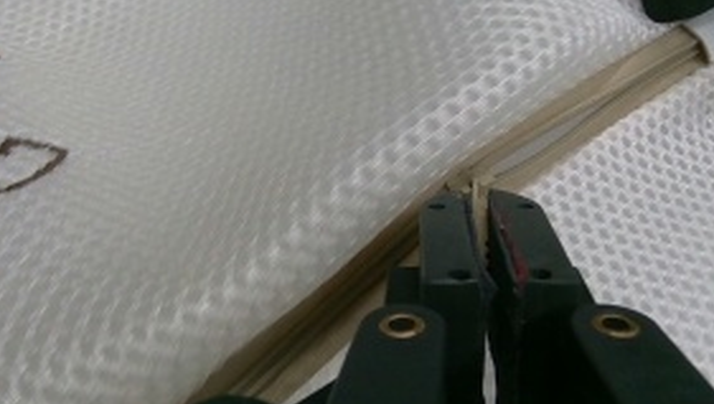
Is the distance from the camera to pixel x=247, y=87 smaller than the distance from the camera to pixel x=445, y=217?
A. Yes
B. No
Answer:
B. No
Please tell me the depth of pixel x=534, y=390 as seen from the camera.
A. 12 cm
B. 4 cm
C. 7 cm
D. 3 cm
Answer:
C. 7 cm
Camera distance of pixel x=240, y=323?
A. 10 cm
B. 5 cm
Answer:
A. 10 cm
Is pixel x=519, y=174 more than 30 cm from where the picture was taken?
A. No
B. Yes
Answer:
A. No
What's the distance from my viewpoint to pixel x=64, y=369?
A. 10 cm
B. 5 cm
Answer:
A. 10 cm
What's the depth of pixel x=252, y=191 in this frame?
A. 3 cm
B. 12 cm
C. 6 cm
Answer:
B. 12 cm
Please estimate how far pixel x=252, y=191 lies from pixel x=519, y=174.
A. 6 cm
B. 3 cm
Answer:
A. 6 cm
